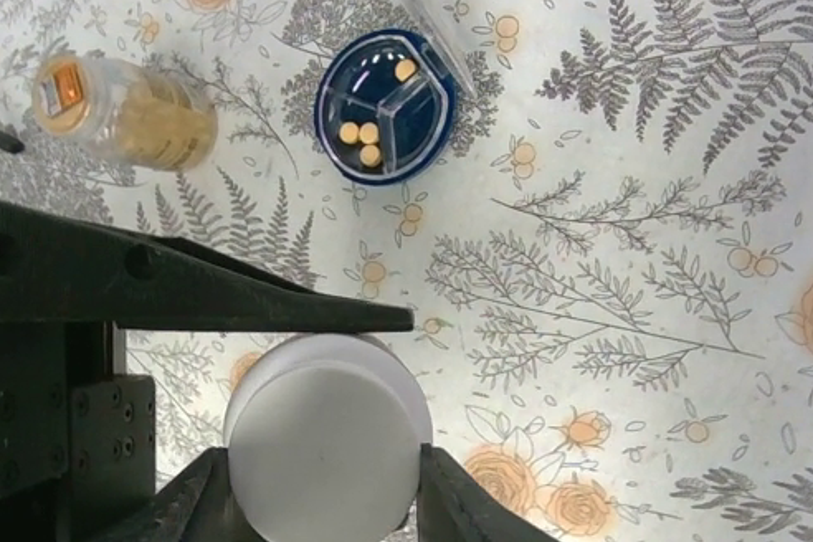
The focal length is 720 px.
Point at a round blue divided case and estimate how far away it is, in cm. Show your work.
Pixel: (362, 98)
Edges: (322, 146), (448, 69)
Span in pixels = √((448 - 322)² + (146 - 69)²) = 148 px
Real span ≈ 7.2 cm
Depth = focal length · real span / span in pixels = 720 · 7.2 / 148 = 35.0 cm
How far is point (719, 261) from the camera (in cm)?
30.6
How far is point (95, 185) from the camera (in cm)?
46.3
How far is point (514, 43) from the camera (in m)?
0.335
